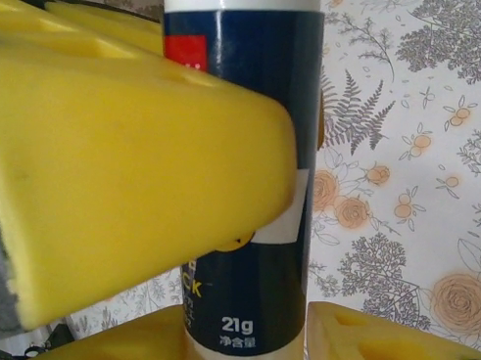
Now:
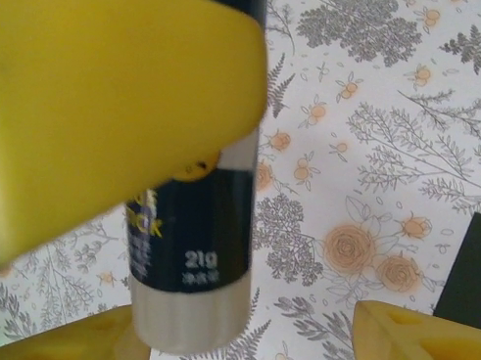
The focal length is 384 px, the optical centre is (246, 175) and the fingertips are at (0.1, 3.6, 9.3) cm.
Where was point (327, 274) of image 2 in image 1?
[436, 331]
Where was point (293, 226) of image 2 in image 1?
[393, 271]
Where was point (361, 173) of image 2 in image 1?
[478, 212]
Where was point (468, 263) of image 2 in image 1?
out of view
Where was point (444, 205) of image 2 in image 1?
out of view
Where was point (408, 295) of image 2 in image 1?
out of view
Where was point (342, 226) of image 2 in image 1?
[454, 274]
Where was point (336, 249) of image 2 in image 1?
[447, 302]
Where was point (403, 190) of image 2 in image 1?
out of view
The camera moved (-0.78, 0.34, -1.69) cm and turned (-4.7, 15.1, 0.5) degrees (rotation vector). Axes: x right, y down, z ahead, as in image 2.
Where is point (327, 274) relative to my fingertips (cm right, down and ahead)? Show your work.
Same point in image 1: (436, 331)
Lens distortion: small
Without the rotation = (436, 331) rotated by (4.7, -15.1, -0.5) degrees = (320, 283)
Parallax in y = 283 - 274 = 9 px, too small to triangulate
Estimated depth ≈ 31.3 cm
Right of the camera = (x - centre x) * depth / focal length = (327 - 246) * 31.3 / 384 = 6.6 cm
Down from the camera = (y - centre y) * depth / focal length = (274 - 175) * 31.3 / 384 = 8.1 cm
From the fingertips = (right, down, depth) - fingertips = (6.6, 8.1, 31.3) - (0.1, 3.6, 9.3) = (6.5, 4.5, 22.0) cm
Would closing now pinch that exact spot? no
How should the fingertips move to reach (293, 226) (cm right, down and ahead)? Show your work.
Same point in image 1: (393, 271)
Lens distortion: small
Without the rotation = (393, 271) rotated by (4.7, -15.1, -0.5) degrees = (284, 232)
Parallax in x = 284 - 293 = -9 px, too small to triangulate
Estimated depth ≈ 33.5 cm
Right of the camera = (x - centre x) * depth / focal length = (293 - 246) * 33.5 / 384 = 4.1 cm
Down from the camera = (y - centre y) * depth / focal length = (226 - 175) * 33.5 / 384 = 4.4 cm
From the fingertips = (right, down, depth) - fingertips = (4.1, 4.4, 33.5) - (0.1, 3.6, 9.3) = (4.0, 0.8, 24.2) cm
Would closing now pinch that exact spot? no
